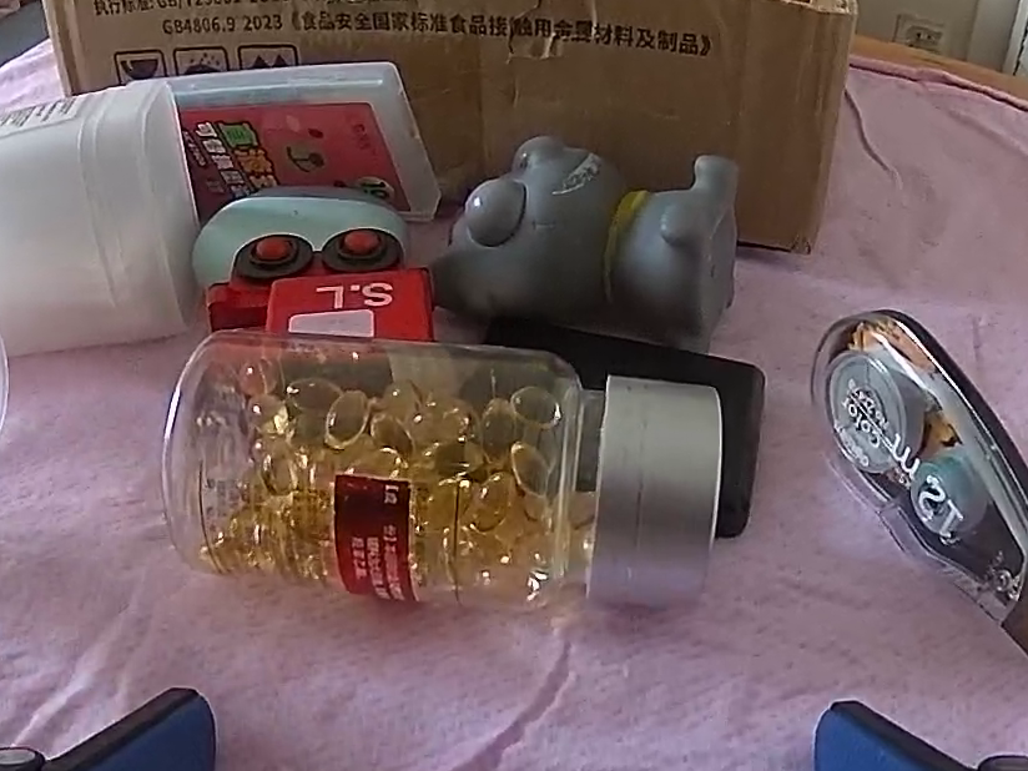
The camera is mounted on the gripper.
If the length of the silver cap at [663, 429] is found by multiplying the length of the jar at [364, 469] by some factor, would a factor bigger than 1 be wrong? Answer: yes
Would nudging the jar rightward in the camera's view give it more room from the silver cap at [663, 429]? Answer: no
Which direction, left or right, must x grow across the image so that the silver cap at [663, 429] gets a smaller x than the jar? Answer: left
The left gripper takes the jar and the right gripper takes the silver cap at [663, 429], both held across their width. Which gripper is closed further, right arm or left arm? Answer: right arm
